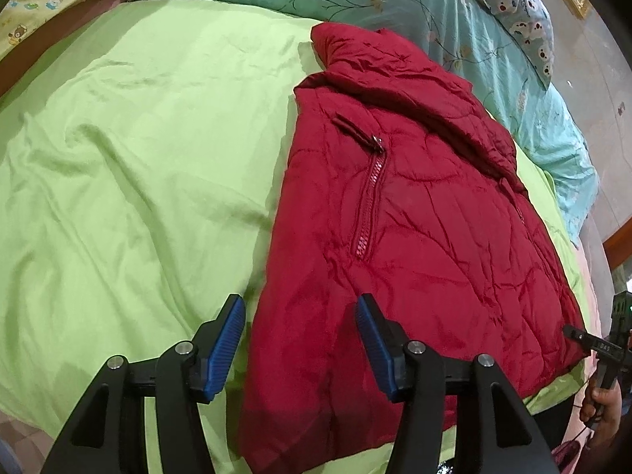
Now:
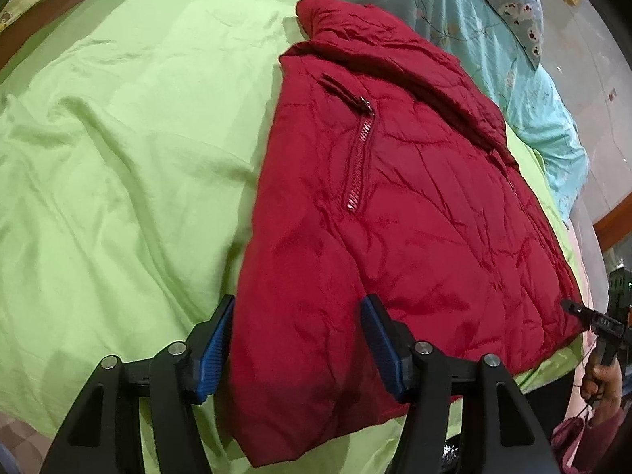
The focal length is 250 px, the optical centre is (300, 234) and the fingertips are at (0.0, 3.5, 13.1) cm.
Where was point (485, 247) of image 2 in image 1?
[488, 283]
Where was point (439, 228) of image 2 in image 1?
[442, 269]
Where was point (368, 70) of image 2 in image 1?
[381, 103]
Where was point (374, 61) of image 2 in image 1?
[387, 94]
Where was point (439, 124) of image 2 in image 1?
[449, 157]
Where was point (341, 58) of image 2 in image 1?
[354, 91]
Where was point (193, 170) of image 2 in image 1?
[210, 213]
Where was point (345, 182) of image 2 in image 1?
[354, 228]
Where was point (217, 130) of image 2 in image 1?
[234, 169]
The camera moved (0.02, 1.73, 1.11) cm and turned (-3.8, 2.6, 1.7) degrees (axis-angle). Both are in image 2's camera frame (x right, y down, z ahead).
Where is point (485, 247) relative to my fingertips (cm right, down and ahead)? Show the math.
Match in image 1: (488, 283)
Lens distortion: too large to triangulate
Depth by eye: about 20.4 cm
Right of the camera: about 18.9 cm
Down from the camera: about 1.3 cm
From the fingertips = (right, down, depth) - fingertips = (18.9, 1.3, 20.4) - (0.0, 3.5, 13.1) = (18.9, -2.2, 7.3) cm
Between the fingers? no
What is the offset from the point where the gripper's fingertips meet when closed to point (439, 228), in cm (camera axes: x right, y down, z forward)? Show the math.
Match in image 1: (442, 269)
Lens distortion: too large to triangulate
Depth by eye: about 17.0 cm
Right of the camera: about 10.5 cm
Down from the camera: about -0.5 cm
From the fingertips = (right, down, depth) - fingertips = (10.5, -0.5, 17.0) - (0.0, 3.5, 13.1) = (10.5, -4.0, 3.9) cm
Between the fingers? no
